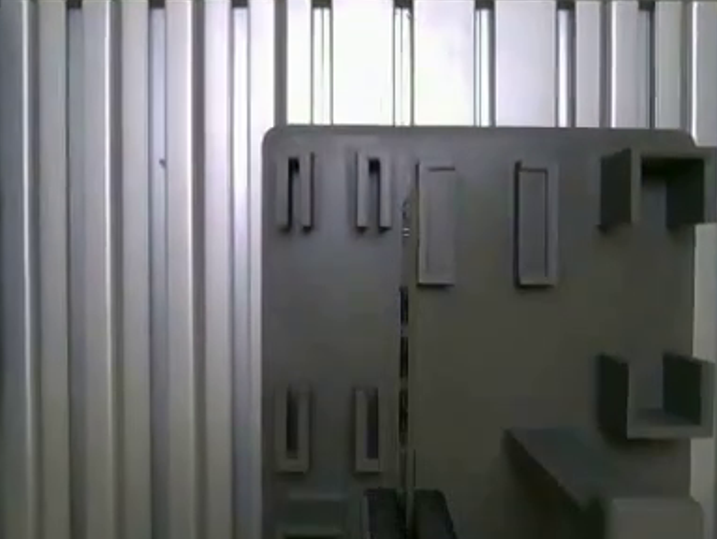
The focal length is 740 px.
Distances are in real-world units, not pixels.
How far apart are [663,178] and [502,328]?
0.347 ft

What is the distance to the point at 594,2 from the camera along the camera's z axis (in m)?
0.36

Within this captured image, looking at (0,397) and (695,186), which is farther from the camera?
(0,397)

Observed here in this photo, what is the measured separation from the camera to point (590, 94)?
362 millimetres

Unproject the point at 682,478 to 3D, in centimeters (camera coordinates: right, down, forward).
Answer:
(15.8, 10.2, 35.7)

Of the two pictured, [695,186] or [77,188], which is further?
[77,188]

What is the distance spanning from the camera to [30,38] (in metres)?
0.35

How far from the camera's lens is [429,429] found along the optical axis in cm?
35.1

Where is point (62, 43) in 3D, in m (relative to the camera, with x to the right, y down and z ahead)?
(-0.143, -0.109, 0.355)

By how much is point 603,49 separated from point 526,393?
173 millimetres

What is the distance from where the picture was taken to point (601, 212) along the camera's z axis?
13.88 inches

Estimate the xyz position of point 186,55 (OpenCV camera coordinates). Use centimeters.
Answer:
(-8.3, -10.3, 35.6)

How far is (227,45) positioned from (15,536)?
0.26 meters

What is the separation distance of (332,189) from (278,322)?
6.8cm

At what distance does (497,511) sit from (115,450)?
0.613ft

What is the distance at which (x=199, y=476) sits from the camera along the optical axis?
0.35m

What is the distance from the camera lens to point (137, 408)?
353 mm

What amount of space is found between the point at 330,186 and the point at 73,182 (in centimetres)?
12.6

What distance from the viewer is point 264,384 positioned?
348 millimetres

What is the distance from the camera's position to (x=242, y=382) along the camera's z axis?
1.169ft
